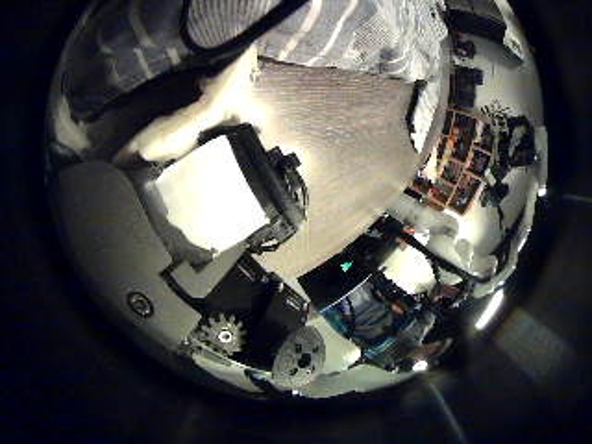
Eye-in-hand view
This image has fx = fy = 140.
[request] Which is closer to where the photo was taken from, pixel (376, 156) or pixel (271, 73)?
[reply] pixel (271, 73)
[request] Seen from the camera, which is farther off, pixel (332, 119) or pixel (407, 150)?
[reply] pixel (407, 150)
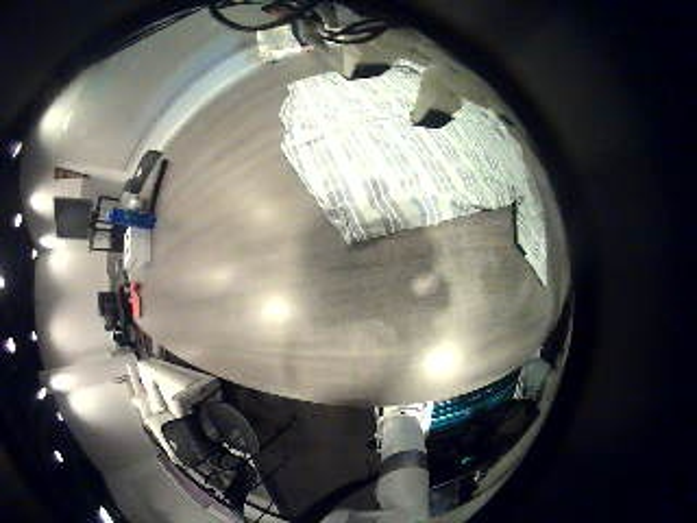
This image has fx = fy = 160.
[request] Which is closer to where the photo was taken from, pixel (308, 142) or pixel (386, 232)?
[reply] pixel (386, 232)
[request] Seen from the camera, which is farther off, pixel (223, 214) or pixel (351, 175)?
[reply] pixel (223, 214)
